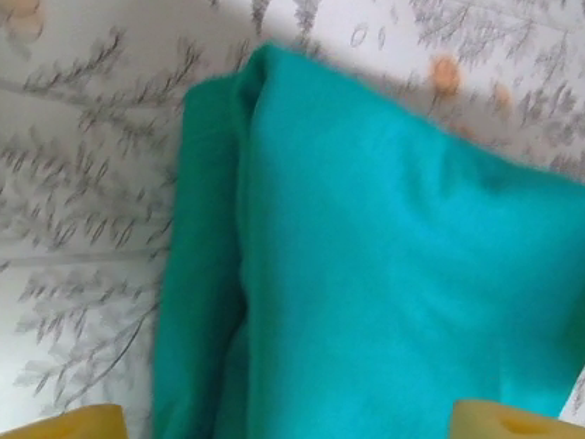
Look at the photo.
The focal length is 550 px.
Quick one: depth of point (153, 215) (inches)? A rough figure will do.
Roughly 6 inches.
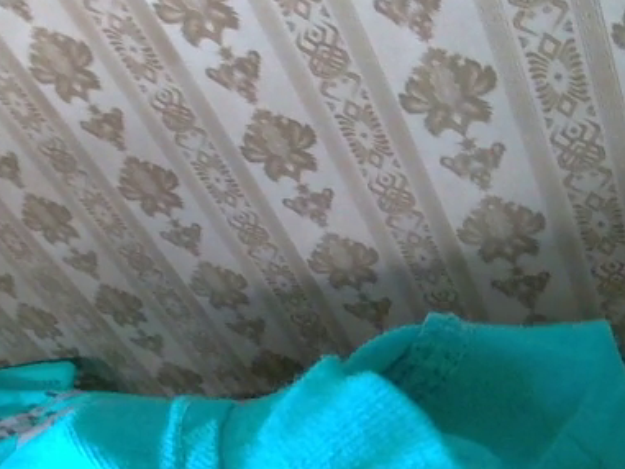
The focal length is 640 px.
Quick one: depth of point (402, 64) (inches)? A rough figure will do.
Roughly 18 inches.
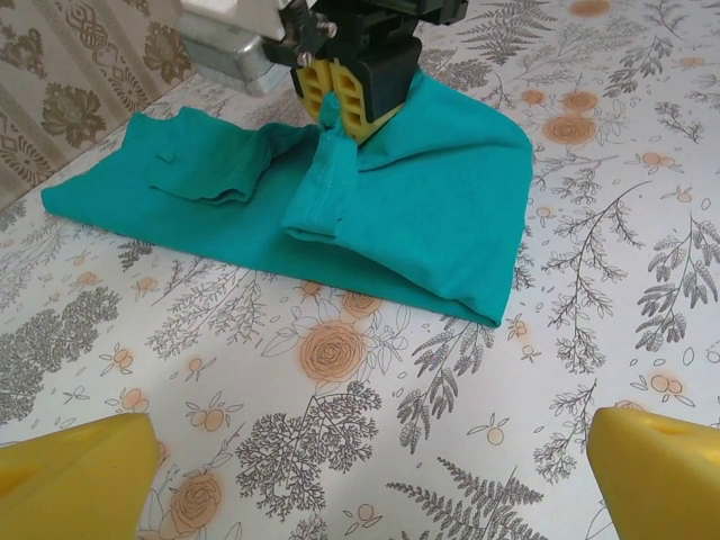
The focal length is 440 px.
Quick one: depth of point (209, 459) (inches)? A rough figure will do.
Roughly 9 inches.
